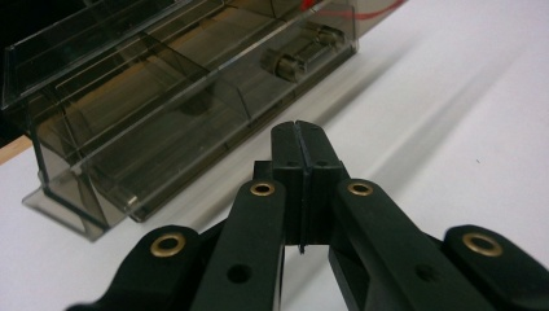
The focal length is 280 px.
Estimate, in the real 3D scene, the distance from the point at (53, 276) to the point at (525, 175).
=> 28.6 cm
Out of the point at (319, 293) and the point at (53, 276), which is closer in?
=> the point at (319, 293)
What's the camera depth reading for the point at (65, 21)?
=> 21.7 cm
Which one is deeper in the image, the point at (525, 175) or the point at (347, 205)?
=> the point at (525, 175)
